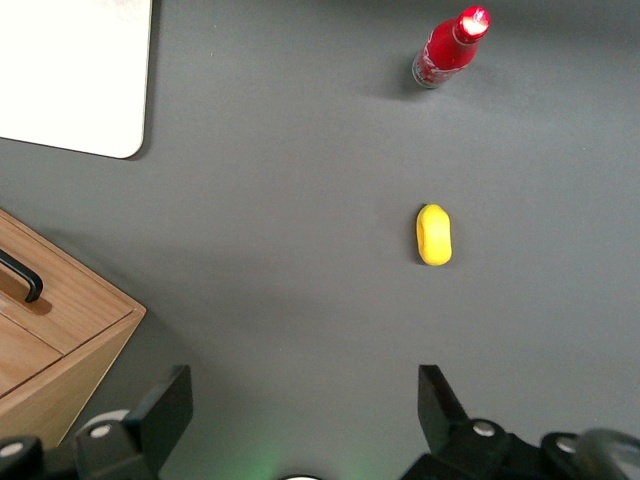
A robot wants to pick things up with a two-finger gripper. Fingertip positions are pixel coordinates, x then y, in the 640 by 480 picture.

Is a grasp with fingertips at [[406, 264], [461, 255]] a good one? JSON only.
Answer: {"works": true}

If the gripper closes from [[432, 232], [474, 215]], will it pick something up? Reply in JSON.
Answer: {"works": false, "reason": "finger_hits_object"}

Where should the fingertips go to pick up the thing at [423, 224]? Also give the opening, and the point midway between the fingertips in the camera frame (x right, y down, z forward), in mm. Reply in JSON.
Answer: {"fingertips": [[409, 235], [452, 232]], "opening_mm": 59, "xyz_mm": [149, -9, 541]}

